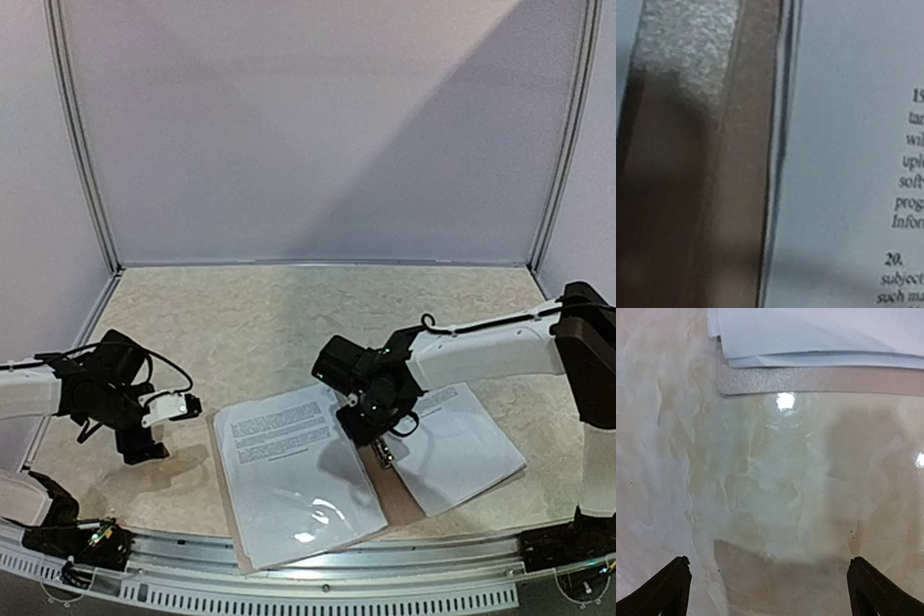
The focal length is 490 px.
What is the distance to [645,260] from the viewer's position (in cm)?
8.7

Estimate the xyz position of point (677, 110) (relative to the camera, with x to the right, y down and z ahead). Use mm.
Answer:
(-17, -8, 89)

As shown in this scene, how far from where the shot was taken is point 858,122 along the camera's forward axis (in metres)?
0.094

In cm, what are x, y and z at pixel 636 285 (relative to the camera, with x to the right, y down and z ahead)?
(-2.4, 2.4, 8.6)

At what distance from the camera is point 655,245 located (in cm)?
8.8

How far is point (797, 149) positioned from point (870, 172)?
0.63 inches

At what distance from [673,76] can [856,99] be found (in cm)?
3.5

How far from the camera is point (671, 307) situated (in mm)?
88

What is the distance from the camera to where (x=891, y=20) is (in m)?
0.094

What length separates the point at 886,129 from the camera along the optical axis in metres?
0.096

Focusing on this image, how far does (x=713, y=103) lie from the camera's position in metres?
0.089

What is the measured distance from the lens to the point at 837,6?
9.0cm

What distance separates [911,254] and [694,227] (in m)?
0.046

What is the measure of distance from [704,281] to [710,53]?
0.139 ft

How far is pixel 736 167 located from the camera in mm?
91

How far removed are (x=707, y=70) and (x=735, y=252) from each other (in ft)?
0.113

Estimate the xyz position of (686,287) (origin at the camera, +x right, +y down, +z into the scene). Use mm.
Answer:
(-15, 25, 89)
